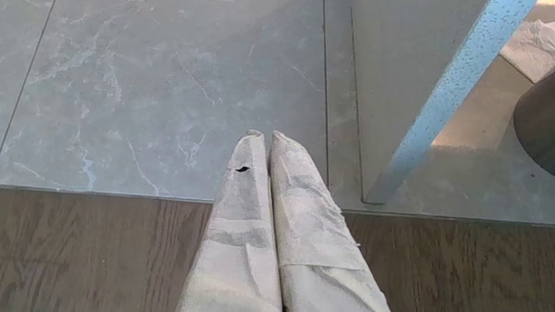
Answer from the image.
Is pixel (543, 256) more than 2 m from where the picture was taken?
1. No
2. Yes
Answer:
1
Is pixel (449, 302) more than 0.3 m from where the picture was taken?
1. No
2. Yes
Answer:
2
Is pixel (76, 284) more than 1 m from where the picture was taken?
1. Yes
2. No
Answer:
2
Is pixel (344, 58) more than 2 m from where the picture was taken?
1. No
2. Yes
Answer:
1
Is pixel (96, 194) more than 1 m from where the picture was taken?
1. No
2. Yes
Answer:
1
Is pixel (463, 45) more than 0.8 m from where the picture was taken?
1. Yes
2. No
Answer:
2
